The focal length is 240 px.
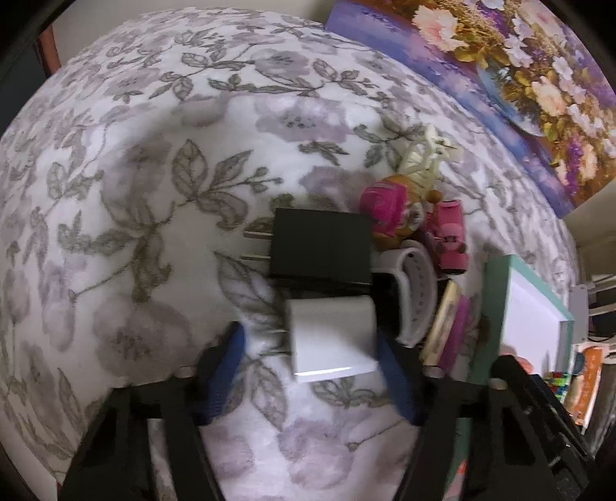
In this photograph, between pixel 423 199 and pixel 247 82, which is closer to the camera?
pixel 423 199

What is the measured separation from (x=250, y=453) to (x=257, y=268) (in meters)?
0.116

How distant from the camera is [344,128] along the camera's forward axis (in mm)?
175

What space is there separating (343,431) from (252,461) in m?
0.061

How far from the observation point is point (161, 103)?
0.473ft

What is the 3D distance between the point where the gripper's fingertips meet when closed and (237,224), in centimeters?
7.3

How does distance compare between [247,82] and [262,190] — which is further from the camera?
[247,82]

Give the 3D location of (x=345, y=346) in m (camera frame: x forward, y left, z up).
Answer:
(0.109, -0.019, -0.039)

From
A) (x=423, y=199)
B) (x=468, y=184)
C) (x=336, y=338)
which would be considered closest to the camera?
(x=336, y=338)

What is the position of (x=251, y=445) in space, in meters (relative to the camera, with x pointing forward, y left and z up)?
(0.109, 0.033, -0.108)

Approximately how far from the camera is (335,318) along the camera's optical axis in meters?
0.111

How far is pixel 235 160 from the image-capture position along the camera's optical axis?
0.480ft

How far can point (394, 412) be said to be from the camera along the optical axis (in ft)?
0.433

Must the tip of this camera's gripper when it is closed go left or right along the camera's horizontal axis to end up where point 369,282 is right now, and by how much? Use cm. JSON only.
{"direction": "right", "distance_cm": 3.1}

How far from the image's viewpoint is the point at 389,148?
180mm

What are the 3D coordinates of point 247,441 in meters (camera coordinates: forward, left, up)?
(0.109, 0.036, -0.105)

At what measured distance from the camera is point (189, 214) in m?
0.132

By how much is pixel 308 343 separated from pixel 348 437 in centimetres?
8.1

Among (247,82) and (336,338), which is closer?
(336,338)

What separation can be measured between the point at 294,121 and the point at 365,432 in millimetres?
234

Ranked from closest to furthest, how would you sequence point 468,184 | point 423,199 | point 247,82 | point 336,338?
1. point 336,338
2. point 423,199
3. point 247,82
4. point 468,184

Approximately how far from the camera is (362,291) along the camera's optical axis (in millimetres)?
118

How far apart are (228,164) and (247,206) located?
0.036m

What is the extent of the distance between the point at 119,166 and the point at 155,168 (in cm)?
3.7

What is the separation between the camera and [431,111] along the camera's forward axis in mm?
217

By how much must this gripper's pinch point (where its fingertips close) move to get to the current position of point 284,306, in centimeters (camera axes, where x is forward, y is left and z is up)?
(0.3, 1.3, 1.1)

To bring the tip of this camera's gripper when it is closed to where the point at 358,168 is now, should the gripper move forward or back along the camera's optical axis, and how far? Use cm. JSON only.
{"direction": "forward", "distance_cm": 3.6}
